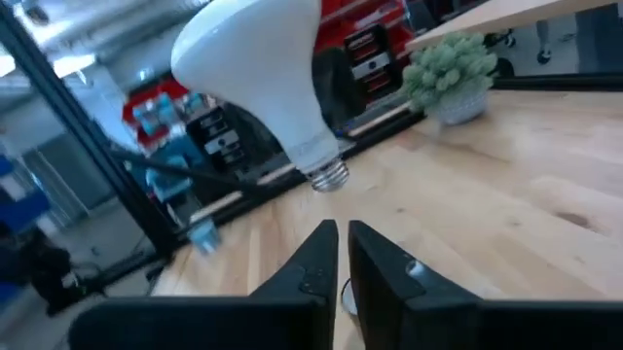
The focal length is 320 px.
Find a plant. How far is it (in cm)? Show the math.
Location: (449, 71)
Edges: (438, 44), (456, 94)
Size in the image = √((456 - 438)² + (94 - 44)²) = 53 px
Real size ≈ 8.4 cm
Distance from the camera = focal length × real size / size in the image = 320 × 8.4 / 53 = 50.7 cm
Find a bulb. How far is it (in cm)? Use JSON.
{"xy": [243, 49], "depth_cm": 16.5}
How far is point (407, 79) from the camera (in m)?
0.519
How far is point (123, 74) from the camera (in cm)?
409.8
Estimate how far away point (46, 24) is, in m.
3.799
